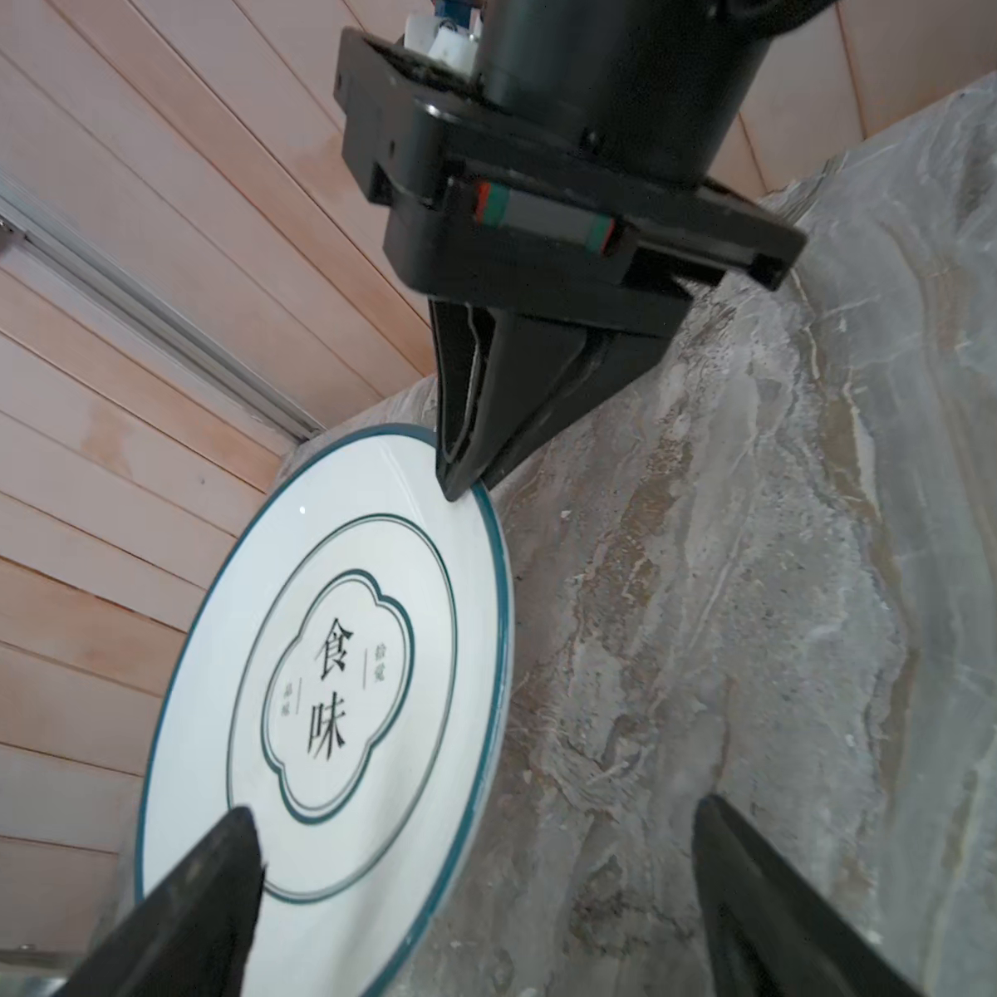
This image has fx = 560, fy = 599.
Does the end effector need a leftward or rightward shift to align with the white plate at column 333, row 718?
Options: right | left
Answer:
left
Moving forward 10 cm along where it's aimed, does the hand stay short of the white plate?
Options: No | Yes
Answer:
No
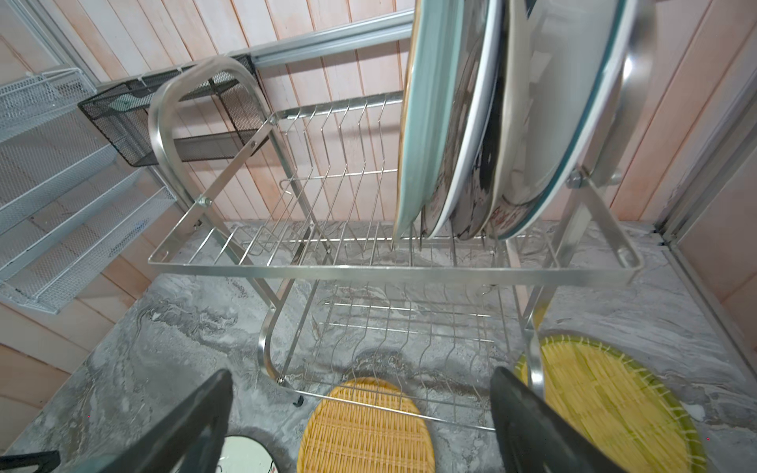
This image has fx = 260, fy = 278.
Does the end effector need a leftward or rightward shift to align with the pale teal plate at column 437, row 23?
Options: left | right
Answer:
right
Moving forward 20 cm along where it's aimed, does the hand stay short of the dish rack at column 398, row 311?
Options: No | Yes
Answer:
Yes
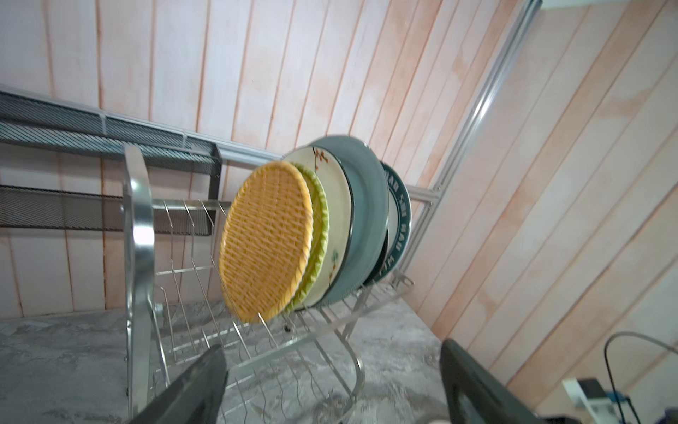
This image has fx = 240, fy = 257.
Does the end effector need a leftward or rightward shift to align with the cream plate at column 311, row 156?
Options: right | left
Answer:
left
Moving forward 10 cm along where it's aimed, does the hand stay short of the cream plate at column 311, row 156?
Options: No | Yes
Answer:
Yes
